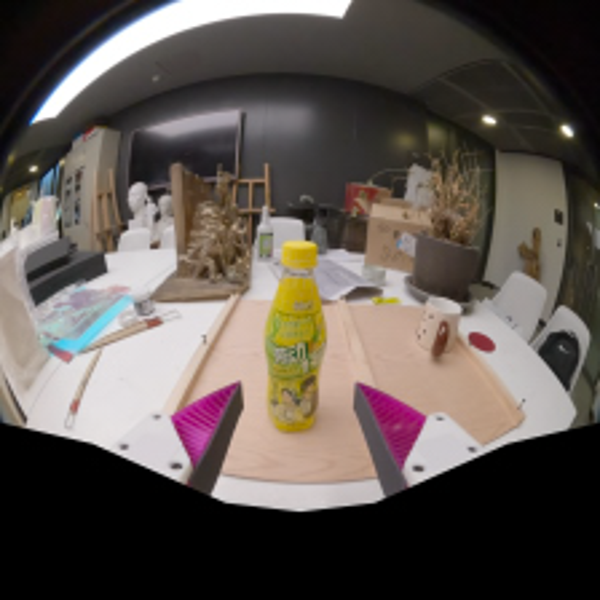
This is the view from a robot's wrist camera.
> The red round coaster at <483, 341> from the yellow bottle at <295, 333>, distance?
0.543 m
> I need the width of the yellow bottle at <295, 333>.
0.054 m
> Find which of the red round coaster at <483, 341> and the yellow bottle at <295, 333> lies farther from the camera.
the red round coaster
